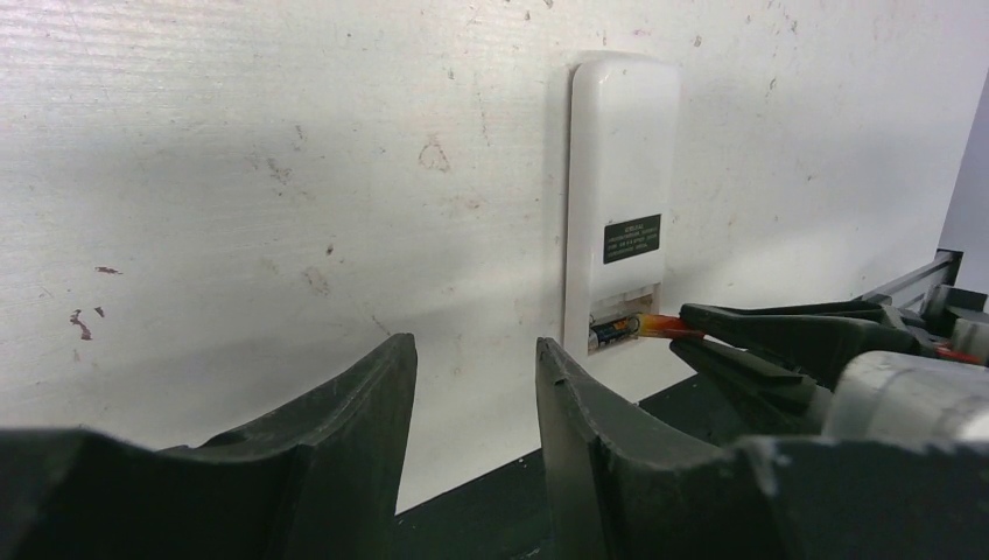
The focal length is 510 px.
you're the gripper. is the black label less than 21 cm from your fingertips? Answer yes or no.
Yes.
